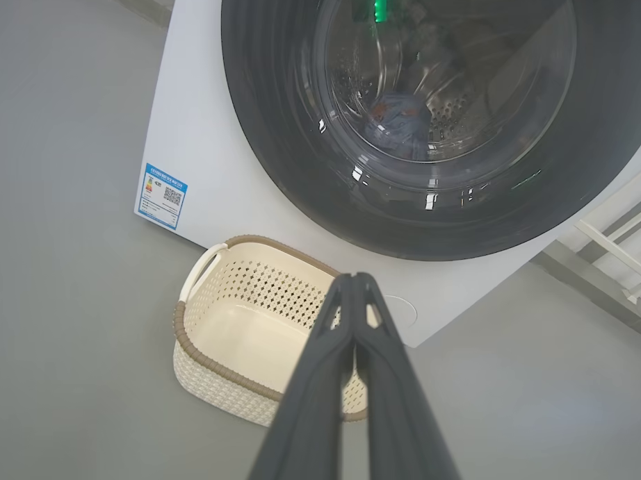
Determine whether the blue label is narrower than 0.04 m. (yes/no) No.
